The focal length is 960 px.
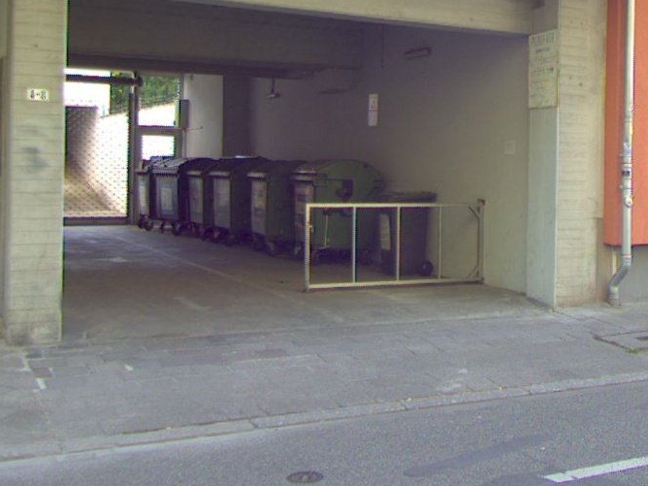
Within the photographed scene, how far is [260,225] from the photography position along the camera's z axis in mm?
14775

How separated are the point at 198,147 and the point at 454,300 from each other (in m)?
11.9

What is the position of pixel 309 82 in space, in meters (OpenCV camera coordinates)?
(-0.20, -2.48, 15.43)

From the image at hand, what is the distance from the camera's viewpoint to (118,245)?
1494 centimetres

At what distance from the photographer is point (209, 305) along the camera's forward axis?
925cm

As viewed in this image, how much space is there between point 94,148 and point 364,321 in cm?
2406

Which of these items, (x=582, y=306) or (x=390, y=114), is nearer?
(x=582, y=306)

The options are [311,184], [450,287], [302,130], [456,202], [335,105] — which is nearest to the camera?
[450,287]

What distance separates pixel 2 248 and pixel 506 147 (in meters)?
5.60

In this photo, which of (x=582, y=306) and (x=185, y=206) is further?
(x=185, y=206)

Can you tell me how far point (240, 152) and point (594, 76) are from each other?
869 cm

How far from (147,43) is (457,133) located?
176 inches

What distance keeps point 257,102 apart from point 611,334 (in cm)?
1147

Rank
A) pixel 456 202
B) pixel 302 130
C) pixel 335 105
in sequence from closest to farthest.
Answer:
pixel 456 202
pixel 335 105
pixel 302 130

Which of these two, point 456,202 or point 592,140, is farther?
point 456,202

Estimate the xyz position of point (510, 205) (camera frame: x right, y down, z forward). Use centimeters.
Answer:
(216, -41, 1086)

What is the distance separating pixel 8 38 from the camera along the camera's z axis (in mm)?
7704

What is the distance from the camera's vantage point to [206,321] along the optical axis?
8639 mm

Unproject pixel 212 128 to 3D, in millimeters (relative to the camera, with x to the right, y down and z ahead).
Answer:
(-2196, -2233, 19670)

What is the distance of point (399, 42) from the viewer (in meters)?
13.2

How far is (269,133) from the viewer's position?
1814cm

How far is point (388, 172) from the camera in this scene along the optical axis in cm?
1367

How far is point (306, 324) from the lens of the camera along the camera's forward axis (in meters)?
8.59
